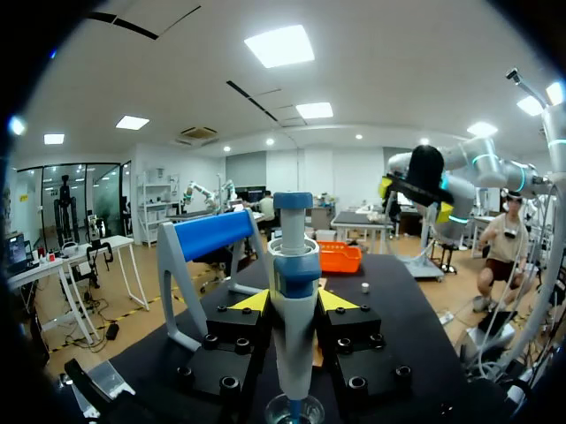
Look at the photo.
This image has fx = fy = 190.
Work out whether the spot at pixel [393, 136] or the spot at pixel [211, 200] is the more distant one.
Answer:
The spot at pixel [393, 136]
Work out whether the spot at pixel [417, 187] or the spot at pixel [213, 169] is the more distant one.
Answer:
The spot at pixel [213, 169]
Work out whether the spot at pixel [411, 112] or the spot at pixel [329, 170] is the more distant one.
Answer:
The spot at pixel [329, 170]
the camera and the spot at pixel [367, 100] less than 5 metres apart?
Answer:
Yes
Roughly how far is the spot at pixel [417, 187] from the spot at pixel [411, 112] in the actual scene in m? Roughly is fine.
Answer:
About 3.6 metres
